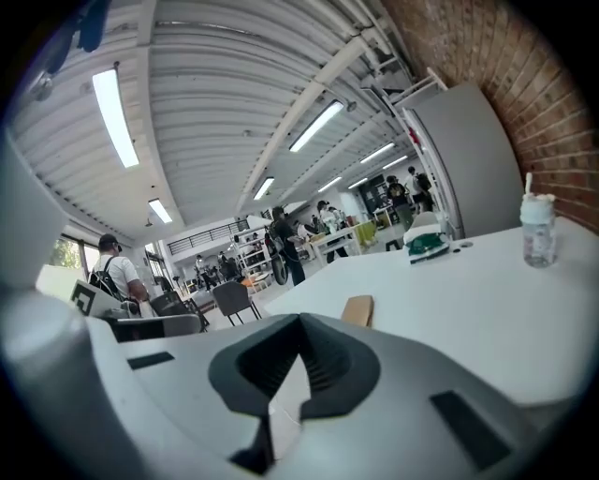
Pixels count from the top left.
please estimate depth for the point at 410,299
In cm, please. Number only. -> 30.7
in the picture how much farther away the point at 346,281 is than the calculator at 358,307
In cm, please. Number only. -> 23.3
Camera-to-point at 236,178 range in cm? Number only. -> 318.0
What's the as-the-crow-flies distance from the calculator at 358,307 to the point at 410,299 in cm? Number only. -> 14.4
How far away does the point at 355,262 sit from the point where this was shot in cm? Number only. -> 76.3
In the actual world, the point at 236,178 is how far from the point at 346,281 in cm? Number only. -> 360.1
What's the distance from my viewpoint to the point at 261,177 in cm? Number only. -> 373.4
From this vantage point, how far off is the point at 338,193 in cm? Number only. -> 445.0
